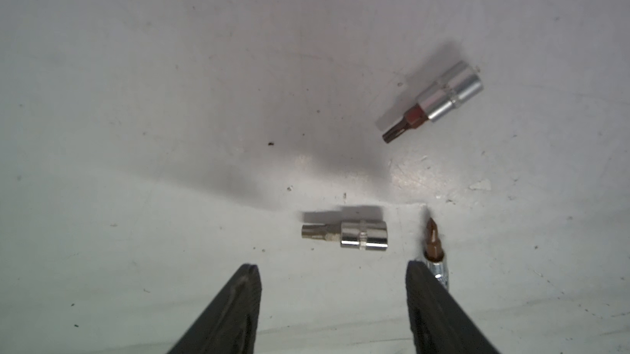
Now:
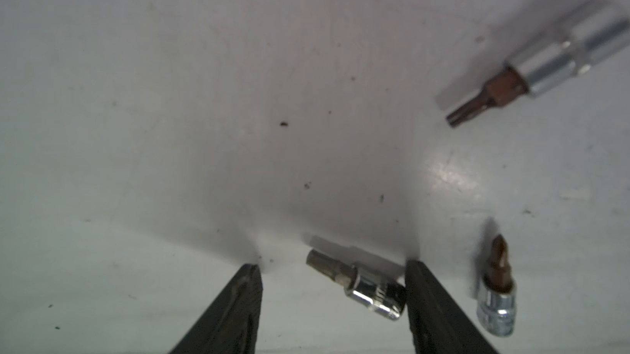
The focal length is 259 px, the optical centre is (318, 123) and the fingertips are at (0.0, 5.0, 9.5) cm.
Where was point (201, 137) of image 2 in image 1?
[209, 155]
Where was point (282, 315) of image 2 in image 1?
[273, 298]
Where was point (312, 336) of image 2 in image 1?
[299, 314]
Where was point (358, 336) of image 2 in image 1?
[336, 311]
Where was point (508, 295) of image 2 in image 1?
[440, 262]
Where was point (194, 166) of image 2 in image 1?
[203, 177]
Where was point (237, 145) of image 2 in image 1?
[236, 160]
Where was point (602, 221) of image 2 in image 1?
[502, 205]
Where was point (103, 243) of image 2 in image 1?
[125, 244]
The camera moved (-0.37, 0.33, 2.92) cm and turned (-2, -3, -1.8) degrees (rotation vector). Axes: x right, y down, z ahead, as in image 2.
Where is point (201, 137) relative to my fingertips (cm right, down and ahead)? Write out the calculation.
In image 1: (209, 155)
Lens distortion: small
Without the rotation = (209, 155) rotated by (2, 3, 1.8) degrees = (224, 142)
Parallax in x = 224 - 201 = 23 px
Pixels from centre = 224 - 318 = -94 px
Depth = (focal length * move right - pixels from centre * move ahead) / parallax = (259 * (-0.37) - (-94) * 2.92) / 23 = (-95.83 - (-274.48)) / 23 = 178.65 / 23 = 7.8 cm
Right of the camera = (x - centre x) * depth / focal length = (201 - 318) * 7.8 / 259 = -3.5 cm
Down from the camera = (y - centre y) * depth / focal length = (137 - 123) * 7.8 / 259 = 0.4 cm
Offset = (right, down, depth) - fingertips = (-3.5, 0.4, 7.8) - (0.0, 5.0, 9.5) = (-3.5, -4.6, -1.7) cm
Is that point where the fingertips would close? no
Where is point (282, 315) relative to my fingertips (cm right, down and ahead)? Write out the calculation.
In image 1: (273, 298)
Lens distortion: small
Without the rotation = (273, 298) rotated by (2, 3, 1.8) degrees = (283, 283)
Parallax in y = 283 - 315 = -32 px
Pixels from centre = 283 - 123 = 160 px
Depth = (focal length * move down - pixels from centre * move ahead) / parallax = (259 * 0.33 - 160 * 2.92) / (-32) = (85.47 - 467.2) / (-32) = -381.73 / (-32) = 11.9 cm
Right of the camera ≈ -1.7 cm
Down from the camera ≈ 8.3 cm
Offset = (right, down, depth) - fingertips = (-1.7, 8.3, 11.9) - (0.0, 5.0, 9.5) = (-1.7, 3.3, 2.4) cm
Is that point where the fingertips would close? no
